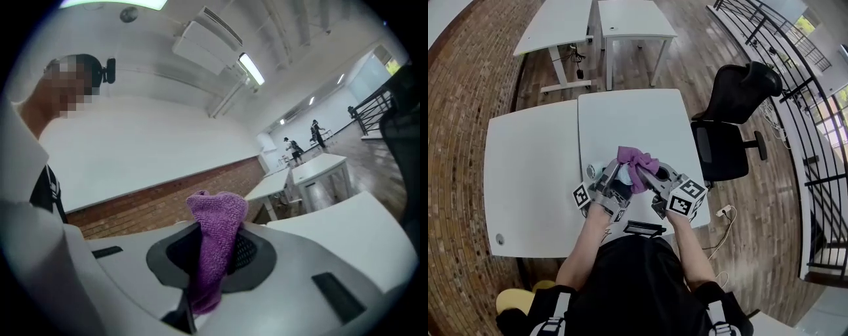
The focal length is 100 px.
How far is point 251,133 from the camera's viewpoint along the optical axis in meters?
3.418

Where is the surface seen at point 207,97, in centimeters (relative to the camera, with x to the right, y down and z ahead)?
(-13.4, -179.6, 212.7)

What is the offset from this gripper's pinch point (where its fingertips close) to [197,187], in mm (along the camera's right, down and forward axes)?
(-226, 203, 1321)

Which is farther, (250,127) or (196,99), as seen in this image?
(250,127)

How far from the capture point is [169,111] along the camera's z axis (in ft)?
5.224

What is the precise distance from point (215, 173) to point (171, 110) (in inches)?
57.69

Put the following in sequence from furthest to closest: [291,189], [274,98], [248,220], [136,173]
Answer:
[274,98]
[291,189]
[248,220]
[136,173]

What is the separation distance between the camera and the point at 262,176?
3.002 metres

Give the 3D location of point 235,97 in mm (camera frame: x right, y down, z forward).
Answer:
(648, -2068, 2415)

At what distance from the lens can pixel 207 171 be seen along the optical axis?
5.528 feet

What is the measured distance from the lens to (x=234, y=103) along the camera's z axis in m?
2.620

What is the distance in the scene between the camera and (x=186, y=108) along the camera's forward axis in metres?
1.944

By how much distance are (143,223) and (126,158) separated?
0.723 meters

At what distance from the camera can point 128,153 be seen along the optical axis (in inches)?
35.99

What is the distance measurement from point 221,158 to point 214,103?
163.8 cm

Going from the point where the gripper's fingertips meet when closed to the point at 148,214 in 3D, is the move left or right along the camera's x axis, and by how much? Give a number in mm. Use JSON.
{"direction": "left", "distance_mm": 683}

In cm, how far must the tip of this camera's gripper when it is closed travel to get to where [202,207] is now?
2.6

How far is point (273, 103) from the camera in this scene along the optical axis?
263.0cm

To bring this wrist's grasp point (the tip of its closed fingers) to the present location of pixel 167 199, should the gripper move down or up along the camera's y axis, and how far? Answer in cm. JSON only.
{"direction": "down", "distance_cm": 30.6}

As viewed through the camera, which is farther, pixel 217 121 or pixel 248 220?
pixel 217 121

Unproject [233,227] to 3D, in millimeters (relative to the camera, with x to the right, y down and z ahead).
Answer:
(17, 48, 74)

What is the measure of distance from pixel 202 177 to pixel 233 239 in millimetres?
1501

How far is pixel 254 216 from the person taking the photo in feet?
6.354

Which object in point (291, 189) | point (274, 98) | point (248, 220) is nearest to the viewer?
point (248, 220)

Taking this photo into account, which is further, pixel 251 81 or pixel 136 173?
pixel 251 81

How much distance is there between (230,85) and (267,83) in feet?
5.372

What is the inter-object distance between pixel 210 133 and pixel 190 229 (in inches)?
84.84
